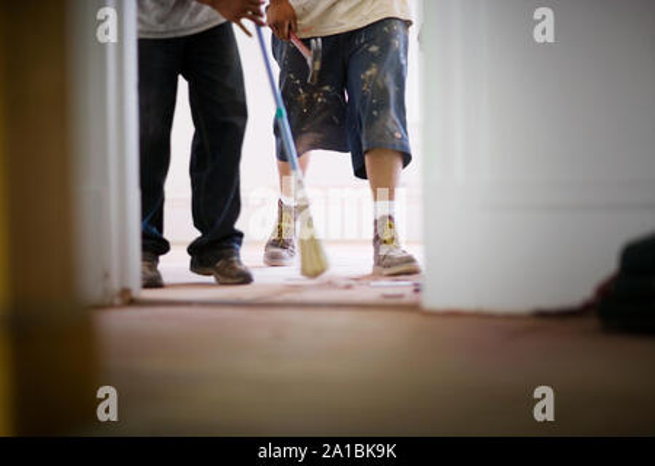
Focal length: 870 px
Find the distance between the work boot seen at <281, 238> and the camera. Use feet. No need to be exact. Don't use digits.
Answer:
Thirteen feet.
What's the z-distance of the surface at <354, 338> from the camera in feet? No need to be exact. Don't use digits.
Answer:
Seven feet.
How far away does the broom seen at <306, 222> sit from the point where this was shot in feet? No need to be exact. Don't use digits.
Answer:
Ten feet.
Estimate the distance that separates the blue broom handle seen at <280, 109> and the work boot seen at <281, 238>. Use feet. No need to be exact. Don't use digits.
Answer:
Three feet.
What's the distance to the paint-splattered shorts seen at <348, 93> from the camera position in feet? No need to be exact. Don't use digits.
Answer:
Twelve feet.
